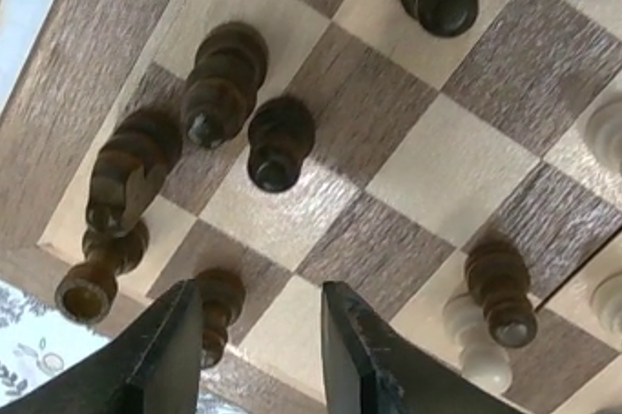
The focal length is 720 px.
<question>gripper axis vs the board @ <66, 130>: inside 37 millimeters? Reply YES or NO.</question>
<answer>NO.</answer>
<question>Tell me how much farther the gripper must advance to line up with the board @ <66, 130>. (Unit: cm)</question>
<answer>4.9 centimeters.</answer>
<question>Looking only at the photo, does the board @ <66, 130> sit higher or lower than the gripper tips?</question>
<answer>Higher.</answer>
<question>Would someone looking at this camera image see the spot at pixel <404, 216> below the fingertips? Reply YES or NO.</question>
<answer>NO.</answer>
